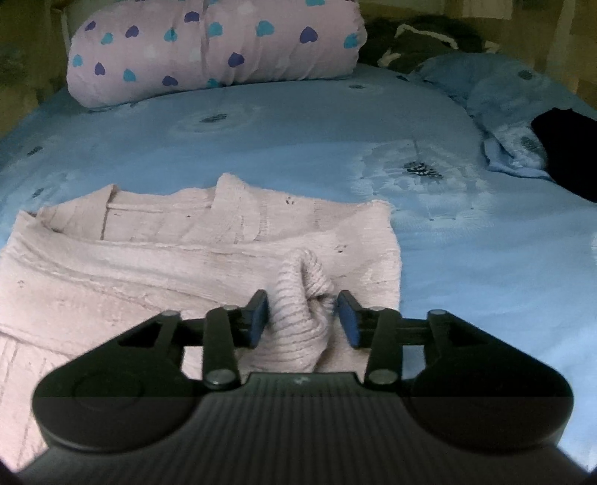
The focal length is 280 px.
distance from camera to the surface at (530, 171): 29 centimeters
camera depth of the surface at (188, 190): 27 centimeters
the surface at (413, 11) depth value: 84 centimeters
